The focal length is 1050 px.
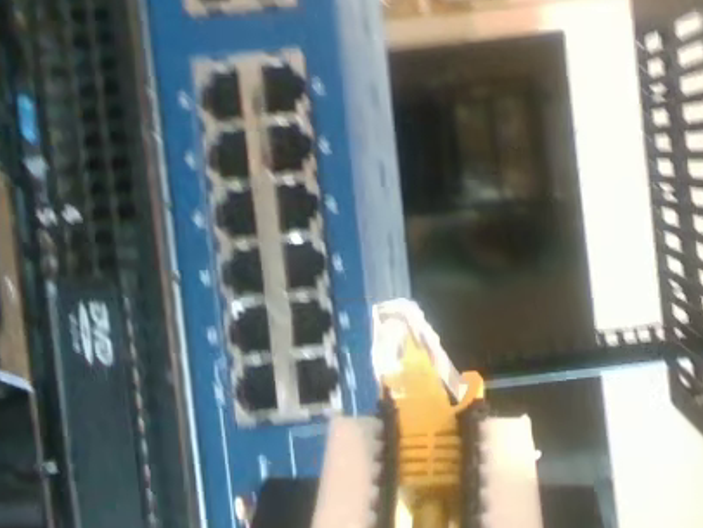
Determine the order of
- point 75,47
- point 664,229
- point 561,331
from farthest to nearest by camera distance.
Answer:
1. point 561,331
2. point 664,229
3. point 75,47

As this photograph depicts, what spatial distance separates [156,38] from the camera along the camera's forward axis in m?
0.248

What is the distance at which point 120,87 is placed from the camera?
0.243 meters

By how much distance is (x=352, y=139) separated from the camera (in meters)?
0.251

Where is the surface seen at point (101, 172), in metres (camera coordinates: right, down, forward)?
(-0.056, -0.021, 0.243)

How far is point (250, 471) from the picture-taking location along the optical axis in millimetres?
258

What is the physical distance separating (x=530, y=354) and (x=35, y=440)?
757 millimetres

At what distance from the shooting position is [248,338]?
256 millimetres

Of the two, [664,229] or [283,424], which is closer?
[283,424]

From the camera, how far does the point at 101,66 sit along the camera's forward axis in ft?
0.795

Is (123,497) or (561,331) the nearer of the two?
(123,497)

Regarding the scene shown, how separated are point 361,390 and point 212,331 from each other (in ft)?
0.125

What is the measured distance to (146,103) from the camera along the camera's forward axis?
244 mm

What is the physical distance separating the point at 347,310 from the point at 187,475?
0.171ft

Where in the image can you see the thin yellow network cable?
[428,449]

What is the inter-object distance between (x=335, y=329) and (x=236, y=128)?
53 mm

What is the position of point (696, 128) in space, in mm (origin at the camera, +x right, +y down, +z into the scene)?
(179, -70, 535)

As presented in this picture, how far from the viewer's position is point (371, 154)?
307 millimetres
